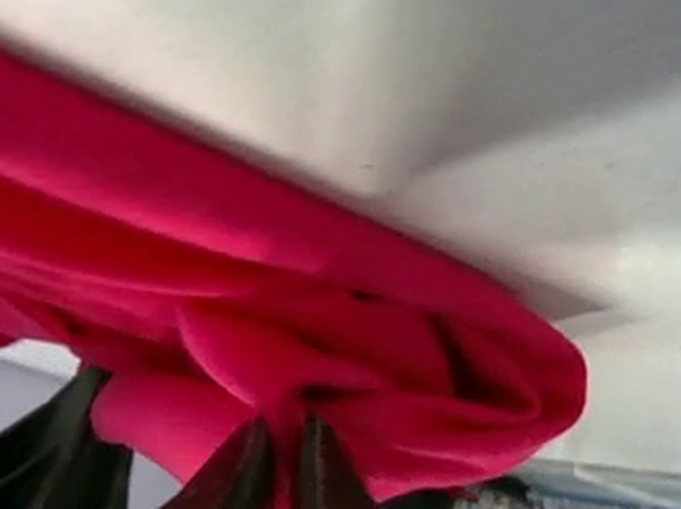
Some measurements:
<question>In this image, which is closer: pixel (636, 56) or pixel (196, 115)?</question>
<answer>Looks like pixel (636, 56).</answer>
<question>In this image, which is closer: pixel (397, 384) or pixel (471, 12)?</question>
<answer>Looks like pixel (471, 12).</answer>
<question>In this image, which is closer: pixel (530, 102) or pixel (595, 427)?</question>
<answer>Looks like pixel (530, 102).</answer>
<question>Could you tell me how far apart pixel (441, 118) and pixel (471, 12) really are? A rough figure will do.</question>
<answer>It's about 23 mm.</answer>
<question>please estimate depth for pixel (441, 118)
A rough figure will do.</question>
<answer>Looks like 107 mm.</answer>
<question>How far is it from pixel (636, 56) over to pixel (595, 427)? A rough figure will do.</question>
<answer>~221 mm</answer>
